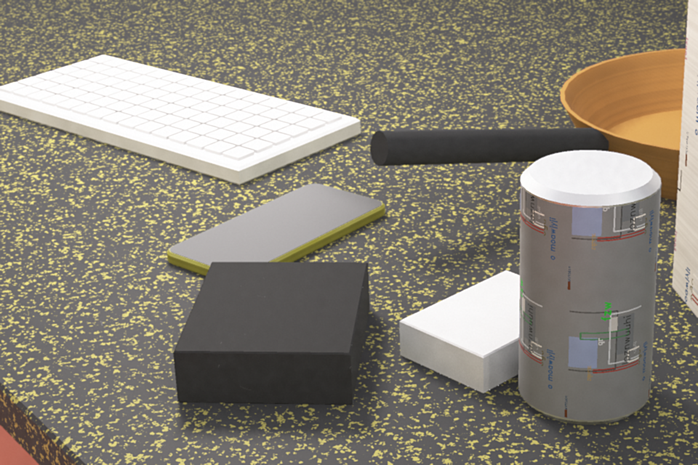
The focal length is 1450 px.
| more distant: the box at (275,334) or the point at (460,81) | The point at (460,81). |
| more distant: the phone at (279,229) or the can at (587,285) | The phone. |
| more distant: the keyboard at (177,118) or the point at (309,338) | The keyboard at (177,118). |
